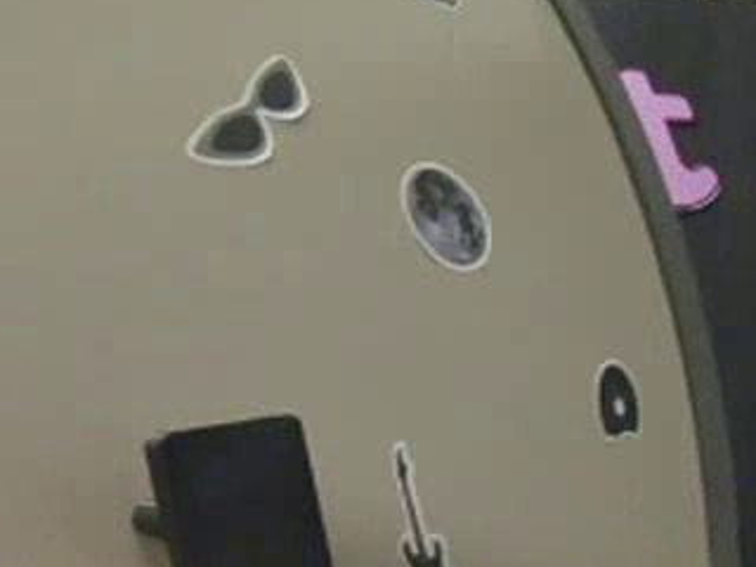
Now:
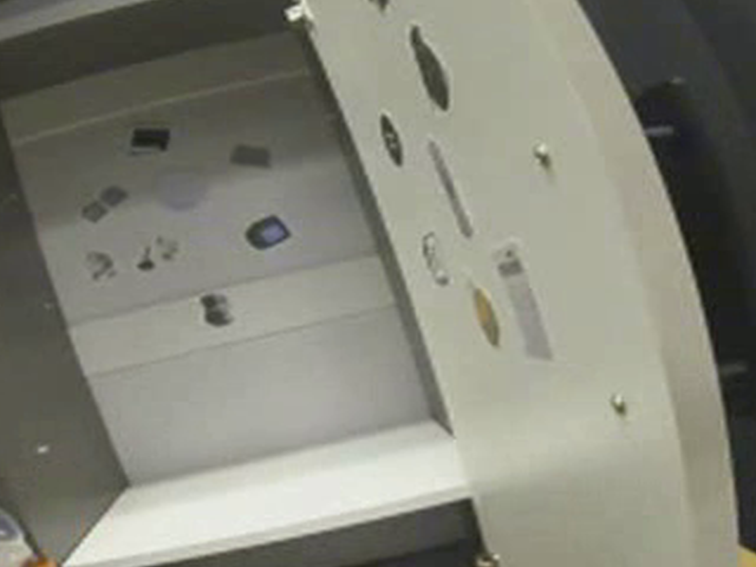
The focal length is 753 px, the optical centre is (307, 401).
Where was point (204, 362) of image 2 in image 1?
hidden
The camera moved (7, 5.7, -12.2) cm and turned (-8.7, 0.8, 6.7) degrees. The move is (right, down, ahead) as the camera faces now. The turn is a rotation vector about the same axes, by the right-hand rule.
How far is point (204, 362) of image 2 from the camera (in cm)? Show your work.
Match in image 1: hidden, so can't triangulate
Estimated depth ≈ 96.5 cm
